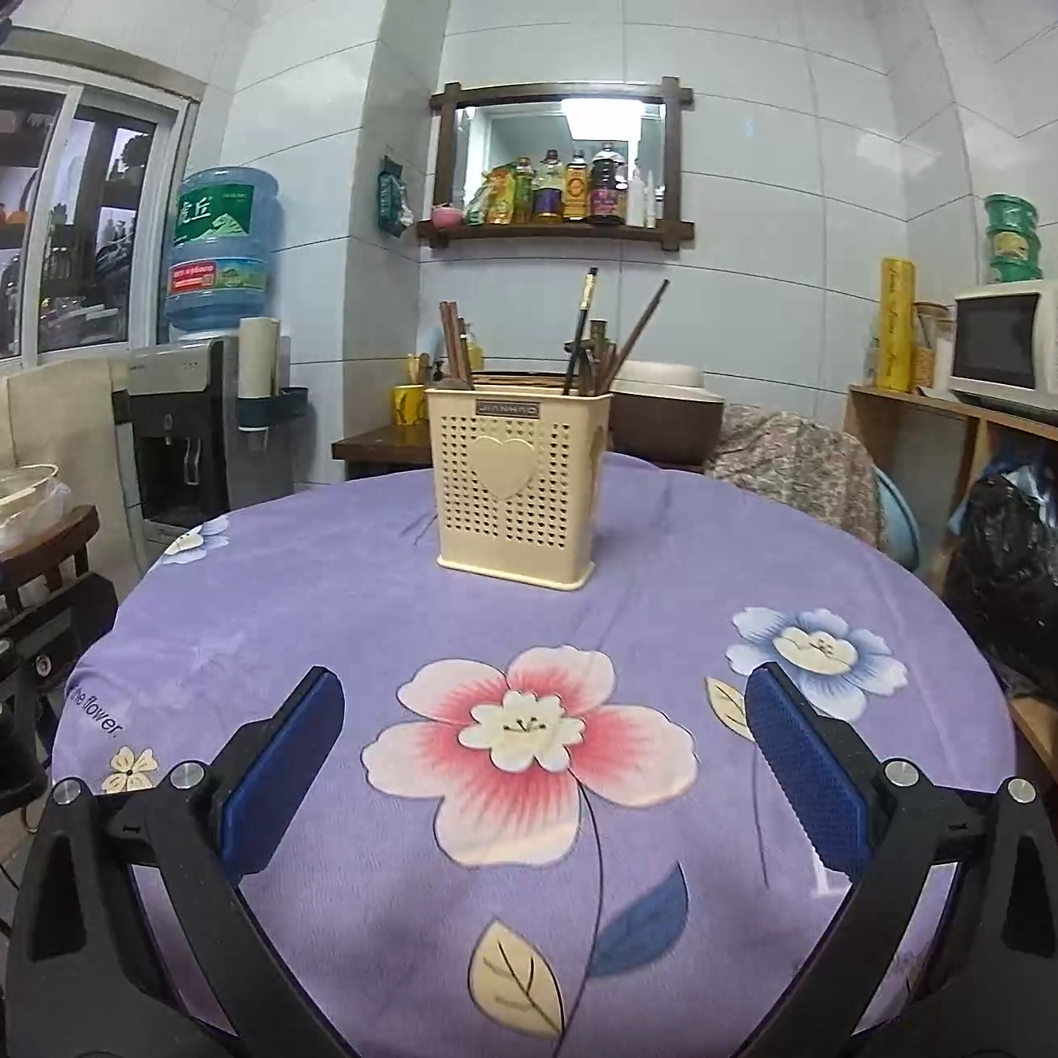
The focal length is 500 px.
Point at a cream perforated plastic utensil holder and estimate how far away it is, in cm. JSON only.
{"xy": [514, 453], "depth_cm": 38.1}
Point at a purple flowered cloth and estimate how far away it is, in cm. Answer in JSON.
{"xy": [546, 842], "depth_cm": 17.9}
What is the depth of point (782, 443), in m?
0.875
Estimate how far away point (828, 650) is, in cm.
31.6
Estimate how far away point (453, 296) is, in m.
1.344
